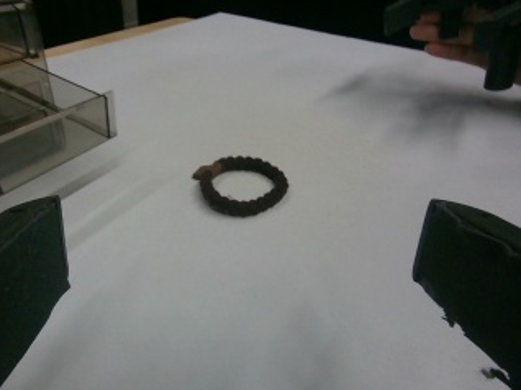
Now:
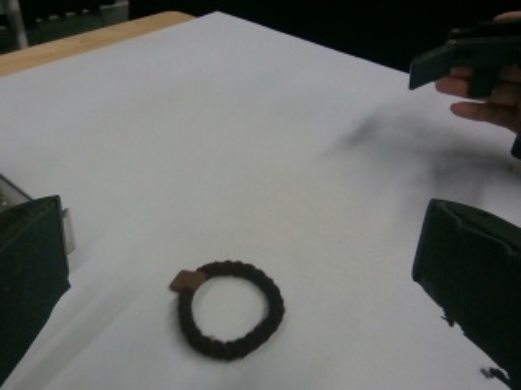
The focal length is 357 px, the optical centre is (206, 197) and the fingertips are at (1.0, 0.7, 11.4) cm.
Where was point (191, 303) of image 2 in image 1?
[211, 180]
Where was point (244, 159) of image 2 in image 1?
[250, 102]
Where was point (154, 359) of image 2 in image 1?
[183, 217]
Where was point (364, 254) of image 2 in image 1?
[358, 157]
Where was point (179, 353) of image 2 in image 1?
[202, 213]
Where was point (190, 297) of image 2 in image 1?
[210, 179]
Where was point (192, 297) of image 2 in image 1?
[212, 180]
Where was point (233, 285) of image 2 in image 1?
[245, 175]
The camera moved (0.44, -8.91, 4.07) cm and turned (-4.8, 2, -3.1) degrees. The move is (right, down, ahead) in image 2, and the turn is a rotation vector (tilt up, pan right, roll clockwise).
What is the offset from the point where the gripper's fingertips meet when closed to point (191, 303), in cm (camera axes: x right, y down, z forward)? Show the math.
In image 1: (211, 180)
Lens distortion: small
Corrected for the turn = (211, 180) rotated by (4.8, -2, 3.1) degrees = (200, 150)
Shift in y = 150 - 303 = -153 px
Pixels from centre = 150 - 197 = -47 px
Depth = (focal length * move down - pixels from centre * move ahead) / shift = (357 * (-8.91) - (-47) * 4.07) / (-153) = (-3180.87 - (-191.29)) / (-153) = -2989.58 / (-153) = 19.5 cm
Right of the camera = (x - centre x) * depth / focal length = (191 - 206) * 19.5 / 357 = -0.8 cm
Down from the camera = (y - centre y) * depth / focal length = (303 - 197) * 19.5 / 357 = 5.8 cm
Offset = (right, down, depth) - fingertips = (-0.8, 5.8, 19.5) - (1.0, 0.7, 11.4) = (-1.8, 5.1, 8.1) cm
If I closed now, would that point be between the fingertips? no
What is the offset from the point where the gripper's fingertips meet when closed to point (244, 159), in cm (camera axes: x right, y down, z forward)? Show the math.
In image 1: (250, 102)
Lens distortion: small
Corrected for the turn = (250, 102) rotated by (4.8, -2, 3.1) degrees = (244, 72)
Shift in y = 72 - 159 = -87 px
Pixels from centre = 72 - 197 = -125 px
Depth = (focal length * move down - pixels from centre * move ahead) / shift = (357 * (-8.91) - (-125) * 4.07) / (-87) = (-3180.87 - (-508.75)) / (-87) = -2672.12 / (-87) = 30.7 cm
Right of the camera = (x - centre x) * depth / focal length = (244 - 206) * 30.7 / 357 = 3.3 cm
Down from the camera = (y - centre y) * depth / focal length = (159 - 197) * 30.7 / 357 = -3.3 cm
Offset = (right, down, depth) - fingertips = (3.3, -3.3, 30.7) - (1.0, 0.7, 11.4) = (2.3, -4.0, 19.3) cm
If I closed now, would that point be between the fingertips? no
